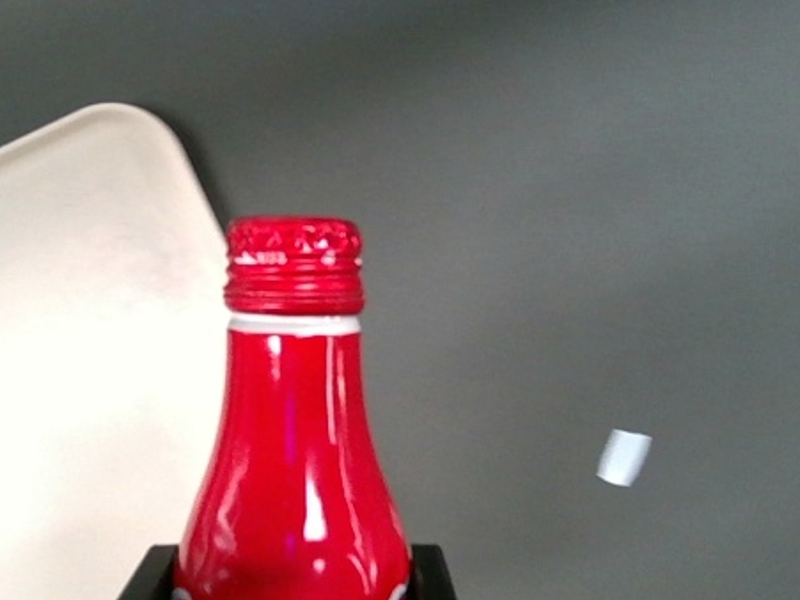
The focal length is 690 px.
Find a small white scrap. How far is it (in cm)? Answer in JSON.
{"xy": [621, 455], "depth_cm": 36.3}
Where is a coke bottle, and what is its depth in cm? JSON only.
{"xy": [291, 536], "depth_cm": 12.4}
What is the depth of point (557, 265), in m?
0.35
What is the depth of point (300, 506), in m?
0.12
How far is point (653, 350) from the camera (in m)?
0.35
